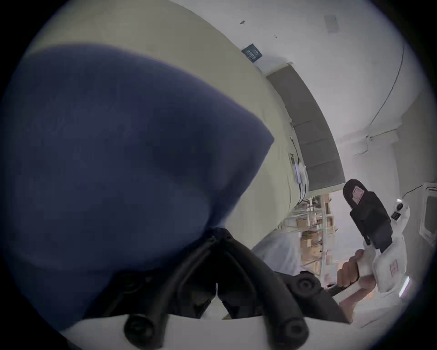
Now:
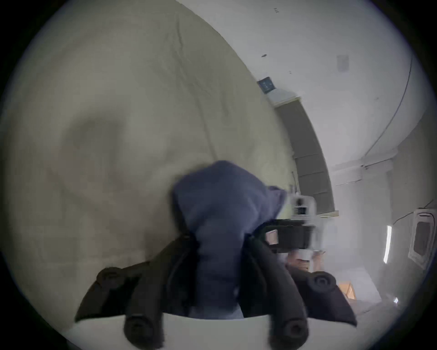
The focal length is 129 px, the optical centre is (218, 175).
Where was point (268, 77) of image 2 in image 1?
[252, 44]
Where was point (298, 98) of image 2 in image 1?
[290, 64]
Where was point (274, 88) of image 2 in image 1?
[260, 55]
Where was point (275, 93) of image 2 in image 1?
[262, 61]
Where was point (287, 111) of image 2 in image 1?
[279, 78]
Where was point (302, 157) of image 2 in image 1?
[302, 124]
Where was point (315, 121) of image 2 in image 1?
[313, 89]
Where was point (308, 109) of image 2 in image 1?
[303, 76]
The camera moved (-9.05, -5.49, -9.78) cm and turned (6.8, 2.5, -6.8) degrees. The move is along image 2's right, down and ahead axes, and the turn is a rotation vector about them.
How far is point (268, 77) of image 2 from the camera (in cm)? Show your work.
Same point in image 1: (252, 44)
Lens distortion: too large to triangulate
Depth ≈ 90.9 cm
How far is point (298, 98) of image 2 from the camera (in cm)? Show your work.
Same point in image 1: (290, 64)
Lens distortion: too large to triangulate
Depth ≈ 104.3 cm
